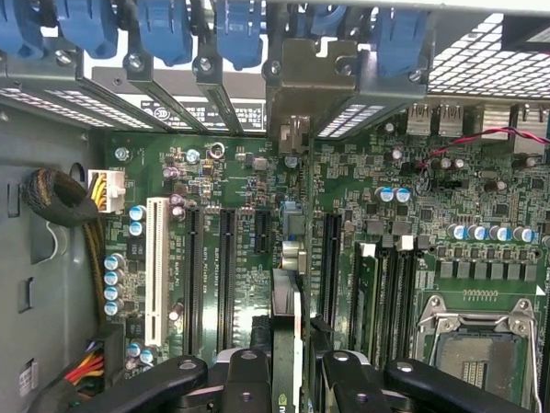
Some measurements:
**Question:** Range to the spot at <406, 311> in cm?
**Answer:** 22.1 cm.

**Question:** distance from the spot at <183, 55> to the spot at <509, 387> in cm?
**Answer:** 26.5 cm.

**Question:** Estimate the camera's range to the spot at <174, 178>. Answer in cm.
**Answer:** 21.5 cm.

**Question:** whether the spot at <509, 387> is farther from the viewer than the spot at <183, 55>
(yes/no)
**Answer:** Yes.

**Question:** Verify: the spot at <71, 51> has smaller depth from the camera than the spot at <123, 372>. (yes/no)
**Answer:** Yes.

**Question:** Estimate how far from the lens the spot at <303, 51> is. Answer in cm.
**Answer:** 10.4 cm.

